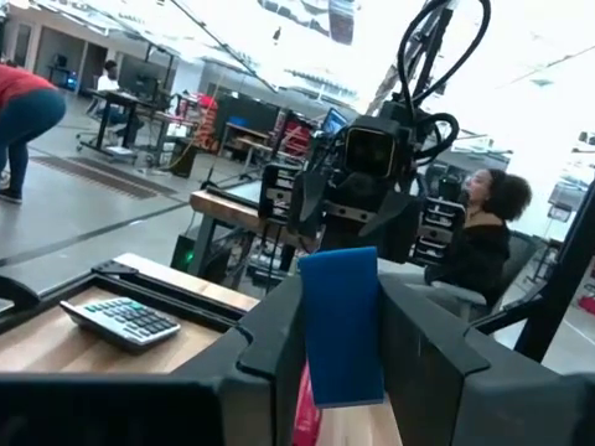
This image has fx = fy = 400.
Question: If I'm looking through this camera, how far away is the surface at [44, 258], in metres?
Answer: 2.59

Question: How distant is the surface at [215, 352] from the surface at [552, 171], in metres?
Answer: 5.11

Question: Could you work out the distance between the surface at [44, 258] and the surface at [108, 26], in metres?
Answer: 4.09

